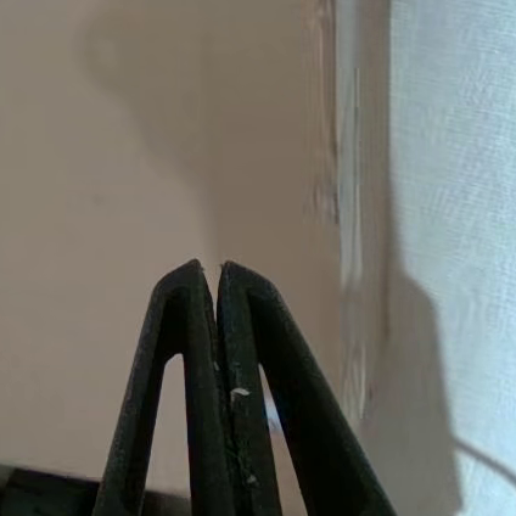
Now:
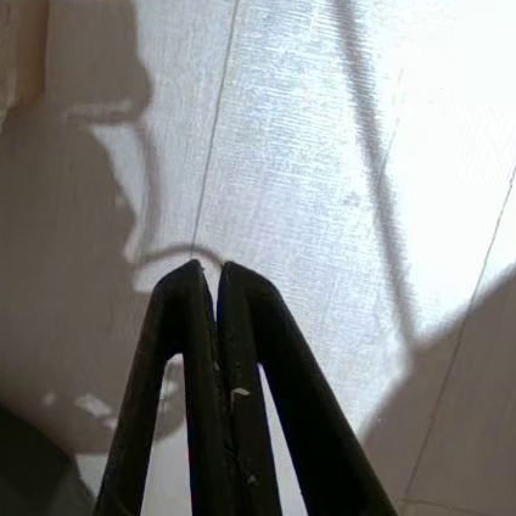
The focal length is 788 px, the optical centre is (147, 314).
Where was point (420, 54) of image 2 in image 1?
out of view
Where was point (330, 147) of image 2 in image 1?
out of view
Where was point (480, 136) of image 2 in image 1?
out of view
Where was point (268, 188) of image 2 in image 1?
out of view
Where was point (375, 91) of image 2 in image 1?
out of view
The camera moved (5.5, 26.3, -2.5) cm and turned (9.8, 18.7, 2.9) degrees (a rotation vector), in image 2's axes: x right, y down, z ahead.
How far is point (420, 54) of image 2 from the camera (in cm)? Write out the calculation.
Same point in image 1: out of view, so can't triangulate
Depth ≈ 52.2 cm
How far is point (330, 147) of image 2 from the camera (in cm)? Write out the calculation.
Same point in image 1: out of view, so can't triangulate
Depth ≈ 55.3 cm
